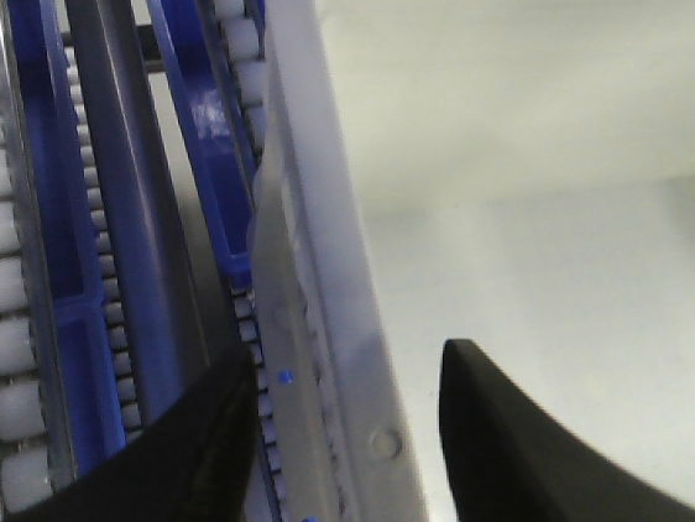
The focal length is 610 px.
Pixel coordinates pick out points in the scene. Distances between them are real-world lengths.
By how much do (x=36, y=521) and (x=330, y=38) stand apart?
0.176m

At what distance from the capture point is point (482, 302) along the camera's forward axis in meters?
0.401

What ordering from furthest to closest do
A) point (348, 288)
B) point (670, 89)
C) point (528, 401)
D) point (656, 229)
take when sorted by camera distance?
point (656, 229), point (670, 89), point (348, 288), point (528, 401)

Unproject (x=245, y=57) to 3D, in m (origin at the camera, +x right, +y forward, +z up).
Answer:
(-0.074, 0.441, 0.148)

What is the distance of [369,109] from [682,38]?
0.139m

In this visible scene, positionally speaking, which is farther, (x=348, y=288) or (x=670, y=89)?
(x=670, y=89)

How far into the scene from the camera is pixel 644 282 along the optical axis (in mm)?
427

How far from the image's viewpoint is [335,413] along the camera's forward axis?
0.481 ft

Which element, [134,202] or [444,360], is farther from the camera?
[134,202]

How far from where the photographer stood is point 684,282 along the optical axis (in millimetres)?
433

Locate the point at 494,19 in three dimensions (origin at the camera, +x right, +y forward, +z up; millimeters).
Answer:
(53, 218, 87)

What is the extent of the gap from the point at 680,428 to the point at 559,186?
0.173m

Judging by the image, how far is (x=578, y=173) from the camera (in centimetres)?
39.5

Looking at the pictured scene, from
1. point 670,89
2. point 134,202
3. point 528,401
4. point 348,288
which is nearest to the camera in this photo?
point 528,401

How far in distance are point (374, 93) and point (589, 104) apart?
0.399ft

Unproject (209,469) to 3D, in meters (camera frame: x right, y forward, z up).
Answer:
(-0.018, 0.084, -0.028)

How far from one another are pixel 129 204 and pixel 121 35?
12.9 centimetres

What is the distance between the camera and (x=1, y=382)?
34.4cm

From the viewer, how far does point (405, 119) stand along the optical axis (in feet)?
0.893

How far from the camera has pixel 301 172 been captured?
16.1 cm

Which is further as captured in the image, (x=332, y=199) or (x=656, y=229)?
(x=656, y=229)

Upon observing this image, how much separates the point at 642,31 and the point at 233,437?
0.777ft

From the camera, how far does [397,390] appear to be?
14.9 cm
